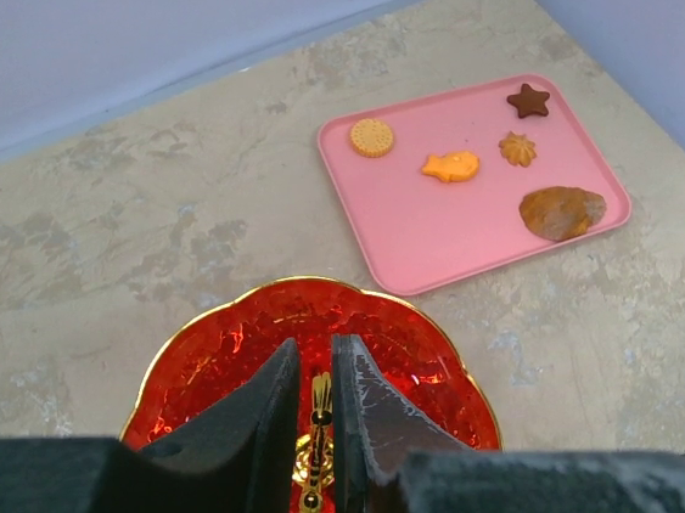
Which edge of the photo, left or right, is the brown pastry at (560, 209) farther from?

left

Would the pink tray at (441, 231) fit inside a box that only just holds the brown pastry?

no

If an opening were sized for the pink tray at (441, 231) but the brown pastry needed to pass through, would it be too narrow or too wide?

too wide

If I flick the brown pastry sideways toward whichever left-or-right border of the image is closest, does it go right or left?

right

